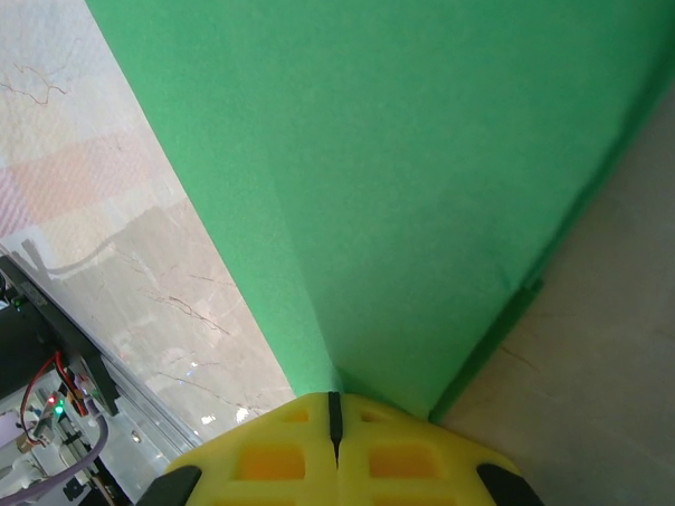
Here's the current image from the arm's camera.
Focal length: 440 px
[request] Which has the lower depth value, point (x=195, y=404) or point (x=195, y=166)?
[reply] Should be point (x=195, y=166).
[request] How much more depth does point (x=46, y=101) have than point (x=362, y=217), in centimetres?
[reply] 6.9 cm behind.
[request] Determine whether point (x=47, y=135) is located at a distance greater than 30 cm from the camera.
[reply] Nope.
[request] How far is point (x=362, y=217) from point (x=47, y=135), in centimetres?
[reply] I get 13.8 cm.
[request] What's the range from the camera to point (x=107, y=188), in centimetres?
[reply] 13.2 cm, roughly.
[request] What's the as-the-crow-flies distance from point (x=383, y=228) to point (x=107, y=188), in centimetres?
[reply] About 10.5 cm.
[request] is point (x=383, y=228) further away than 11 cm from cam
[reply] Nope.
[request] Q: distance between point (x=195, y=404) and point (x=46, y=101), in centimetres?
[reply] I get 12.3 cm.
